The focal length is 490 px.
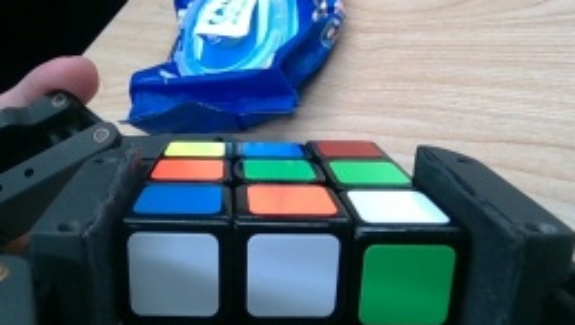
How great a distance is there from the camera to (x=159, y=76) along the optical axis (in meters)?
0.329

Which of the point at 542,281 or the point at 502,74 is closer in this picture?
the point at 542,281

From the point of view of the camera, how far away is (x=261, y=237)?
0.258 ft

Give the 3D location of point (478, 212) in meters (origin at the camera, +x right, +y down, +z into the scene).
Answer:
(0.030, 0.008, 0.082)

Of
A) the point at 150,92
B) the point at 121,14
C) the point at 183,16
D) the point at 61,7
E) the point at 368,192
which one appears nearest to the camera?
the point at 368,192

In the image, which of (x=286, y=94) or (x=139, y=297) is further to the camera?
(x=286, y=94)

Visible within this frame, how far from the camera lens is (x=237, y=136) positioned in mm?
308

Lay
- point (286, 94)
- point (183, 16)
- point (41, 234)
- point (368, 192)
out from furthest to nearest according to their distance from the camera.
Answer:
point (183, 16)
point (286, 94)
point (368, 192)
point (41, 234)

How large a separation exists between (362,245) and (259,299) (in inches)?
0.75

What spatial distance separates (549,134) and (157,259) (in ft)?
0.647

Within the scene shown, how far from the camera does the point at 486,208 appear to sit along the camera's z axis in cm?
8.1

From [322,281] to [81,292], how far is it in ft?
0.125

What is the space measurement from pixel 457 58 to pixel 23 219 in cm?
22.6

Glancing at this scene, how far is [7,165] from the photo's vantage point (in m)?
0.142

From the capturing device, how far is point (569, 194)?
202 mm

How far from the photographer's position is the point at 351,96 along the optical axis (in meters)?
0.284

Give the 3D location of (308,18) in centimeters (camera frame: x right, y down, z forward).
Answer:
(1.3, -9.6, 32.4)

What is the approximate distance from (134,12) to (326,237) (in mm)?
485

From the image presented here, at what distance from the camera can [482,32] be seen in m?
0.271

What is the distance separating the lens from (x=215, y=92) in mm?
281

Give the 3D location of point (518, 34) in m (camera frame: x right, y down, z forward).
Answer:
(0.118, -0.066, 0.260)

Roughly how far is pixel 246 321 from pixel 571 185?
0.563 feet

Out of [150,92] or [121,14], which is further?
[121,14]
